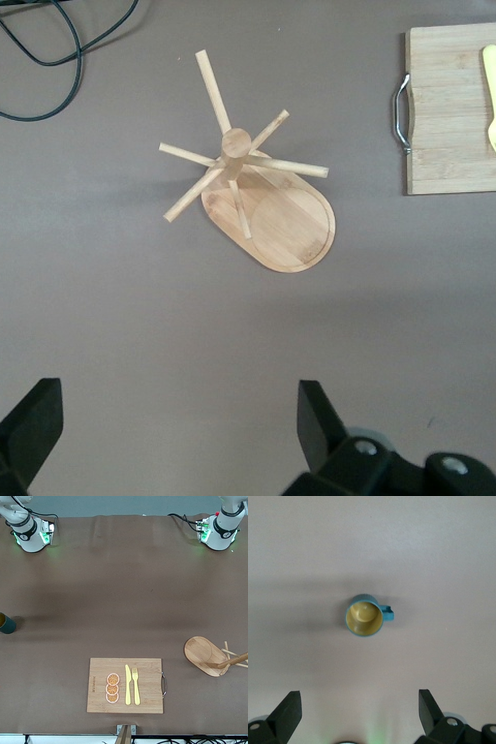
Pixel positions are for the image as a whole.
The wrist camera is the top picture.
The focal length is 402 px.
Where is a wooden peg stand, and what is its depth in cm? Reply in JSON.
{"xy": [257, 195], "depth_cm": 60.5}
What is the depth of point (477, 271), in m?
0.61
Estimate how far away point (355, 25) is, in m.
0.59
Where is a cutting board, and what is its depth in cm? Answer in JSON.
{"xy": [465, 113], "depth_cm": 57.9}
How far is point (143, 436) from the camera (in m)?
0.65
